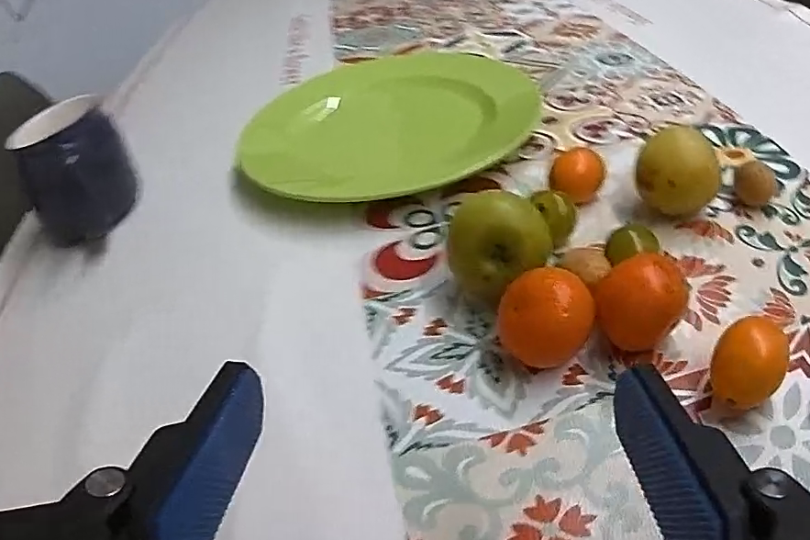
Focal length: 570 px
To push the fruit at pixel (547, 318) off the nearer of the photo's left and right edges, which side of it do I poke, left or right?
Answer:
Left.
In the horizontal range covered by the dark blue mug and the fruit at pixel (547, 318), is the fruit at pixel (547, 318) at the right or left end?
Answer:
Right.
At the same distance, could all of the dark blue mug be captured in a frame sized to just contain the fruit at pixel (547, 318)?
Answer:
No.
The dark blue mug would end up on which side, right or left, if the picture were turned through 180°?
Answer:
Right.
